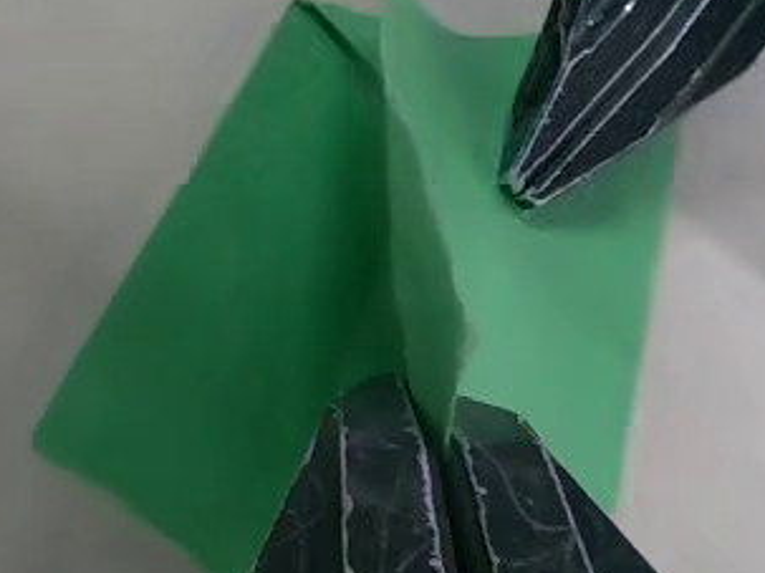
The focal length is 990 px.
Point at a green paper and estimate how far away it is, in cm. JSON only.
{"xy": [337, 243], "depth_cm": 12.7}
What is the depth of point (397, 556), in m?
0.07
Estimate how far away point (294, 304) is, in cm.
12.1
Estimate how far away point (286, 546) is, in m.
0.07
